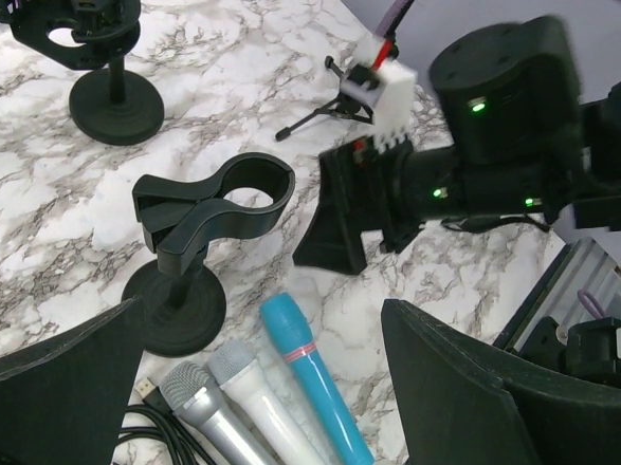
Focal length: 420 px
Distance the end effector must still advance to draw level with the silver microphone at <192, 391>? 6.8 centimeters
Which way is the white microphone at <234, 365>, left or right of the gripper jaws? left
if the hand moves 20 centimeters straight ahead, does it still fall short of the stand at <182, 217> no
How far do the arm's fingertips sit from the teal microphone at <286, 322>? 29.1 centimeters
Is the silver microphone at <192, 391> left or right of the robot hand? left
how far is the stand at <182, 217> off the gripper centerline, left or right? left by 5.2 centimeters
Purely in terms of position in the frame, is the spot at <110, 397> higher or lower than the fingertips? lower
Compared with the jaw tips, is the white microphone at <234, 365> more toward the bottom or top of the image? bottom
